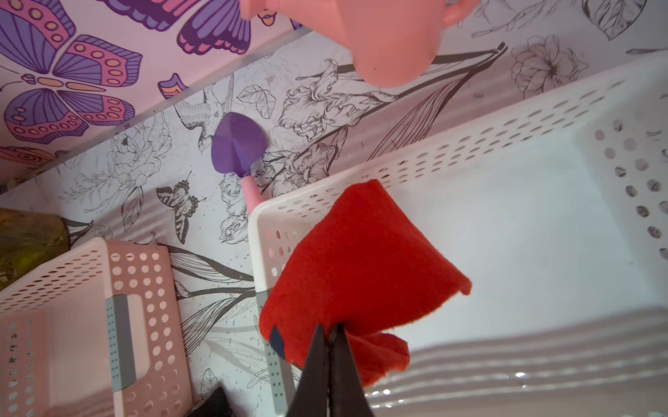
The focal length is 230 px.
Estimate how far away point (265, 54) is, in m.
0.333
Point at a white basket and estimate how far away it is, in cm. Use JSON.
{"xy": [532, 191], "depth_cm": 20.5}
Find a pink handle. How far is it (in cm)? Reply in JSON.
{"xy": [249, 186], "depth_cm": 27.0}
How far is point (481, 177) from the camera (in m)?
0.219
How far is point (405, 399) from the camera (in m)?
0.209
